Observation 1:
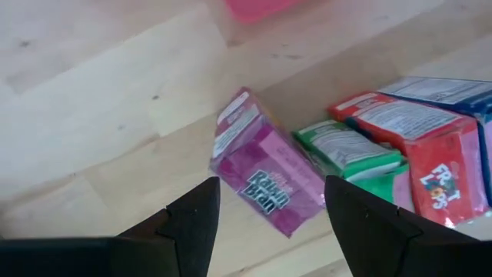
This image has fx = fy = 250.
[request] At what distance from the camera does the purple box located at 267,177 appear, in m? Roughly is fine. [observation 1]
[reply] 0.14
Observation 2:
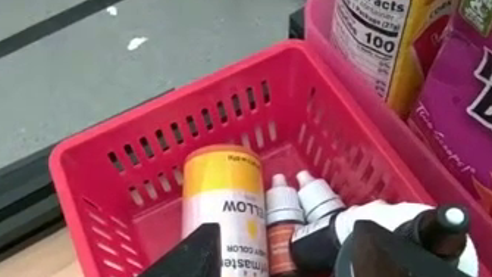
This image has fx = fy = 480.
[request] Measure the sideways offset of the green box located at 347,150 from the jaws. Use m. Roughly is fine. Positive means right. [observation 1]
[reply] 0.06
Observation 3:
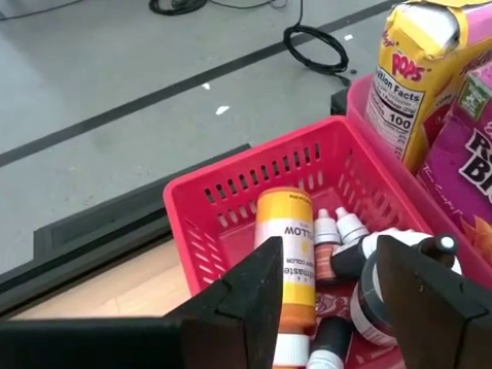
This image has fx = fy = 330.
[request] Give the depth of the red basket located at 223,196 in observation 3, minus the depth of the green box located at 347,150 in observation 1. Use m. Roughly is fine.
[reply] 0.03
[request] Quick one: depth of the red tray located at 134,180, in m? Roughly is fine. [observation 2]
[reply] 0.20
